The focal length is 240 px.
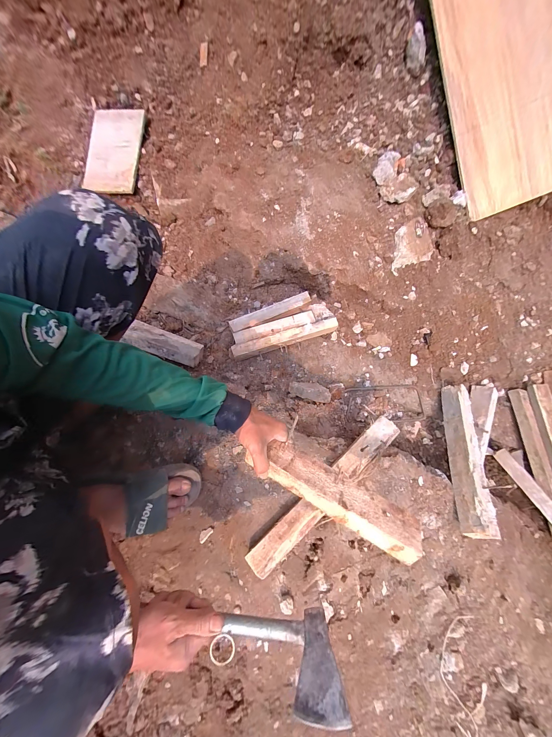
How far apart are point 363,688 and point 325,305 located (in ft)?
2.93

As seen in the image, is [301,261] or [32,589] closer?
[32,589]

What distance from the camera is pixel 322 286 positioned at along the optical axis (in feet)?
2.56

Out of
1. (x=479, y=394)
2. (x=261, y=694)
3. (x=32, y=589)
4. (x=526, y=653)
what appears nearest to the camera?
(x=32, y=589)

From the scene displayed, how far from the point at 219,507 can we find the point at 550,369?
1.05 metres

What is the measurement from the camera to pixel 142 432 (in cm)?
54.7

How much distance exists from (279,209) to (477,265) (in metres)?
0.67

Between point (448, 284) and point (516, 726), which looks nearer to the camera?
point (516, 726)

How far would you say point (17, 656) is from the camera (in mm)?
120

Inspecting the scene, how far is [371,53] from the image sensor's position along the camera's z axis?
2.542 feet

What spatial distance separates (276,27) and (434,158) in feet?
2.24

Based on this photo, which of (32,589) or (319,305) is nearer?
(32,589)

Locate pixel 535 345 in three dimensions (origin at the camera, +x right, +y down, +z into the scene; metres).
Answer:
(0.811, -0.073, 0.751)

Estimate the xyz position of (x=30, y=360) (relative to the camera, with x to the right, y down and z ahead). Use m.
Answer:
(-0.235, -0.008, 0.231)

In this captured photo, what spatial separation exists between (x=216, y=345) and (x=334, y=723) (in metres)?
0.76

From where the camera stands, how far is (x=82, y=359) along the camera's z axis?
0.28 meters

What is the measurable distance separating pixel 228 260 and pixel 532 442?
1.08 metres

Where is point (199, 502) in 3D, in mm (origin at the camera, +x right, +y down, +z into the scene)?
(-167, 295, 528)

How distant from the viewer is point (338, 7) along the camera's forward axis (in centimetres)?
71.1

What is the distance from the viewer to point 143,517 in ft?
1.51

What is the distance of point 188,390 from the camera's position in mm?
349

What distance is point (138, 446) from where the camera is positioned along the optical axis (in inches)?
21.23

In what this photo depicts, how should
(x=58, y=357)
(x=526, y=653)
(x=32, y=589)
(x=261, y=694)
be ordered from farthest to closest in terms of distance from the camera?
(x=526, y=653)
(x=261, y=694)
(x=58, y=357)
(x=32, y=589)
